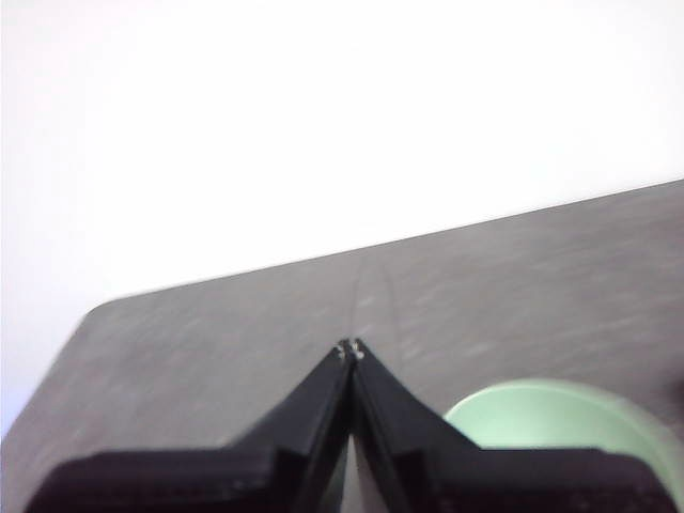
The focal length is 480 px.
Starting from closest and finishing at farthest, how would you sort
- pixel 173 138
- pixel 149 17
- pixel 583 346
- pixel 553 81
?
pixel 583 346, pixel 149 17, pixel 173 138, pixel 553 81

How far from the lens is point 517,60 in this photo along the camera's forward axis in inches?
29.98

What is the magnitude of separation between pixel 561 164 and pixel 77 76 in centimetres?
78.7

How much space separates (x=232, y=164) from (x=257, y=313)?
0.244m

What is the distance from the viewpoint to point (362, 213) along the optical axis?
85.0 cm

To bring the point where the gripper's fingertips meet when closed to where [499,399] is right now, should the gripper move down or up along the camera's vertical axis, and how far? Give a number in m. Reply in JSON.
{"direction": "down", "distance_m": 0.086}

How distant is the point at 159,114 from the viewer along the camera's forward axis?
723mm

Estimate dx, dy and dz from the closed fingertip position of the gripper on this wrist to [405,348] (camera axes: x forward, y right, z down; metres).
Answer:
(0.445, 0.066, 0.083)

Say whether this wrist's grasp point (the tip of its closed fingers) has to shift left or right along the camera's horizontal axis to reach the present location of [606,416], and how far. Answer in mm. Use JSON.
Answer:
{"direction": "right", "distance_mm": 183}

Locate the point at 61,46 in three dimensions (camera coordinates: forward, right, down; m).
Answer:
(0.666, -0.395, -0.289)

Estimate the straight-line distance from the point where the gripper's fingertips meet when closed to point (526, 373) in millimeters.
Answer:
426

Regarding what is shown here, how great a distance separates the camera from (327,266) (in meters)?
0.833

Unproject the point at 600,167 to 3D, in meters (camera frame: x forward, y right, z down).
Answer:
(0.884, 0.452, -0.163)

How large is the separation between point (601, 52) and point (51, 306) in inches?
38.95

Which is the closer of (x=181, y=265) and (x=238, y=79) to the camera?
(x=238, y=79)

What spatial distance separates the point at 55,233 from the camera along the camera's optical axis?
77.3cm

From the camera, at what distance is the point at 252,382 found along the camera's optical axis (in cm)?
56.5

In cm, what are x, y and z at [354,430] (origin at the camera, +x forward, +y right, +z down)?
(11.4, 0.1, 4.1)

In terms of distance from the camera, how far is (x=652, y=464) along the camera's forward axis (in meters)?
0.307

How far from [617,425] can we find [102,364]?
0.603 metres

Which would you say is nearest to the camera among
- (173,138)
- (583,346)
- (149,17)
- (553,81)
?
(583,346)

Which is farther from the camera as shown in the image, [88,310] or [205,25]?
[88,310]

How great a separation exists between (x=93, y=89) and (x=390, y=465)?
77.3 cm

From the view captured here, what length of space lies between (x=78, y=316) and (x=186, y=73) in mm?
452

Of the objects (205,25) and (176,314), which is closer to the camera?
(205,25)

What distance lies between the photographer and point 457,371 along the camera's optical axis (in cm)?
52.7

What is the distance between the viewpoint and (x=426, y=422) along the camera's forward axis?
0.285ft
